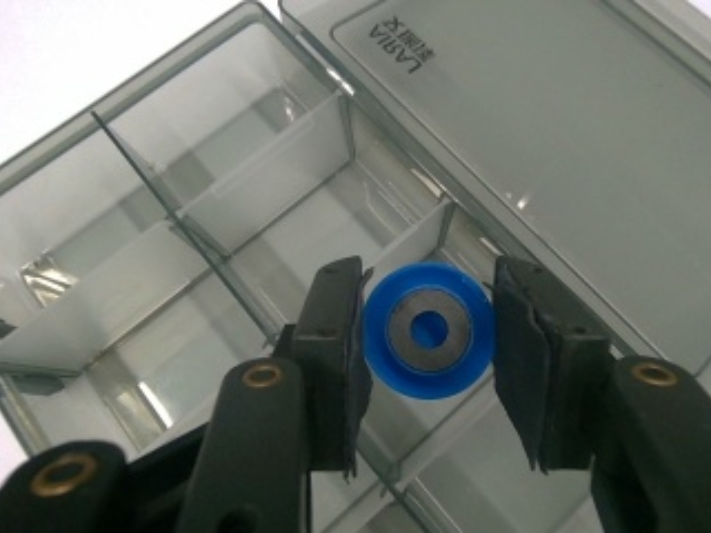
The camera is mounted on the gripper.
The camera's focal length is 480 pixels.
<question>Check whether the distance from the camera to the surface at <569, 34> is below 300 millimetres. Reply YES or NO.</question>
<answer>YES</answer>
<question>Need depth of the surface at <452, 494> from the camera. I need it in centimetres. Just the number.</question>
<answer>15.5</answer>
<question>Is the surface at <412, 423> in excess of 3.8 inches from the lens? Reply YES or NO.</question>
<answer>YES</answer>
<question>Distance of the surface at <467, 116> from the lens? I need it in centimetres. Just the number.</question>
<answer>17.8</answer>
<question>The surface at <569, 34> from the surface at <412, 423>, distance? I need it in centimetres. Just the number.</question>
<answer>16.6</answer>
